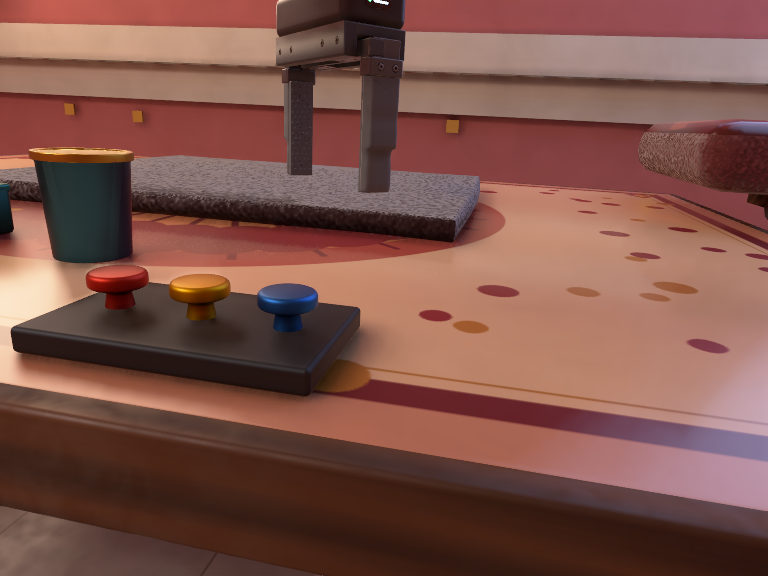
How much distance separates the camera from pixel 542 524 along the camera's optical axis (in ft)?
0.86

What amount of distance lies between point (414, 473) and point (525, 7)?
251.3cm

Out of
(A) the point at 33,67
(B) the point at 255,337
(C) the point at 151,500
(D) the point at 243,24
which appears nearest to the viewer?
(C) the point at 151,500

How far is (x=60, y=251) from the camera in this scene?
1.983ft

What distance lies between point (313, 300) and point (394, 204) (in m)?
0.56

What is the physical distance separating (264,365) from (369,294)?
0.23 m

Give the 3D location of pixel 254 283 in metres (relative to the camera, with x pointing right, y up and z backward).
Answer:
(-0.136, 0.005, -0.570)

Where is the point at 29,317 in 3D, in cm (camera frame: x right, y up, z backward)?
(-29.2, -2.4, -44.7)

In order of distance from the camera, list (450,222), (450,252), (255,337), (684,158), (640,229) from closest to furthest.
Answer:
(255,337) → (450,252) → (450,222) → (640,229) → (684,158)

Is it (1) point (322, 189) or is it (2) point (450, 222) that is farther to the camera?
(1) point (322, 189)

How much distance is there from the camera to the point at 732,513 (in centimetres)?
25.7

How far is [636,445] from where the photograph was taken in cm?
30.9

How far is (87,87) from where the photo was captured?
280.9cm

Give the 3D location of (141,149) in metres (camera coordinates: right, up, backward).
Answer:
(-1.295, 0.740, -2.902)

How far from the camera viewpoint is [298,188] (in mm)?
1066

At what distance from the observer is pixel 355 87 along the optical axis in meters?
2.53

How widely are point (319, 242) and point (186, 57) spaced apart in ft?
7.65

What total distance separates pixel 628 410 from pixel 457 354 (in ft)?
0.41

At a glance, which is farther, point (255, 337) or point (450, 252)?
point (450, 252)

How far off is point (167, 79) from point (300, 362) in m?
2.80

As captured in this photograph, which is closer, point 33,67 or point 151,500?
point 151,500

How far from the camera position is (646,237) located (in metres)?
0.95

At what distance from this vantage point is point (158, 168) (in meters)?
1.29
